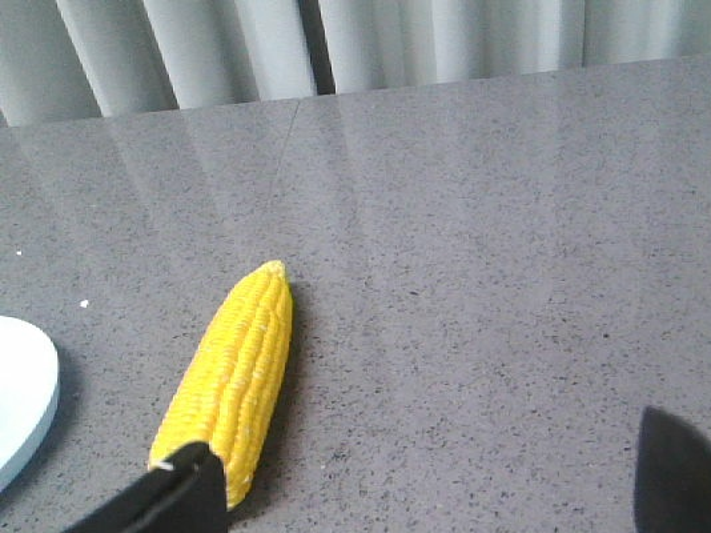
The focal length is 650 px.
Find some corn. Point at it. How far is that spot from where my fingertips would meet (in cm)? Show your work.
Where the fingertips would meet: at (438, 484), depth ≈ 11.7 cm
Corn: at (223, 403), depth ≈ 30.9 cm
Ahead = object depth - fingertip depth = 30.9 - 11.7 = 19.2 cm
Right of the fingertips ≈ -9.7 cm
Down from the fingertips ≈ 1.4 cm
Straight-line distance = √(ahead² + right² + down²) = √(19.2² + (-9.7)² + 1.4²) = 21.6 cm
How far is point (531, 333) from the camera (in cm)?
39.5
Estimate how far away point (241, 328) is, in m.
0.35
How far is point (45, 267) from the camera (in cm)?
50.5
